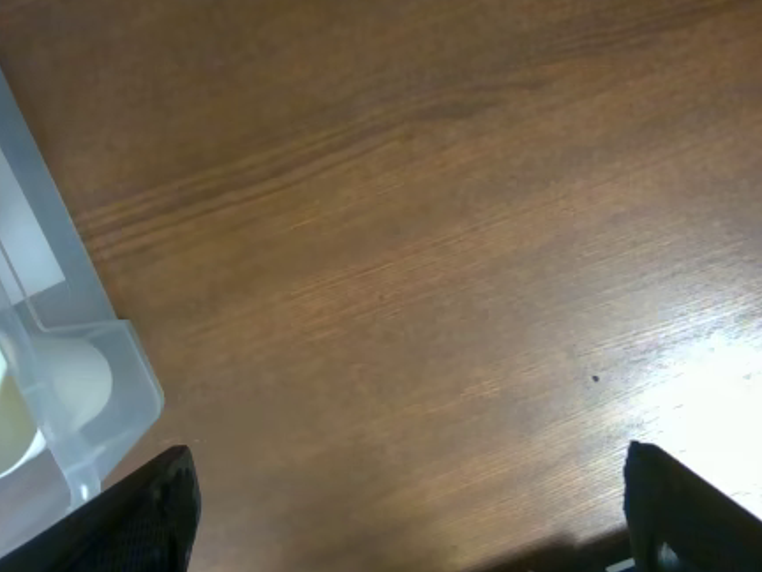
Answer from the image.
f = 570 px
Horizontal alignment with the container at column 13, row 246 requires moving which way, left or right?
A. right
B. left
B.

Teleop check — nudging the hand 200mm forward, would it still be short of the container?
A. No
B. Yes
B.

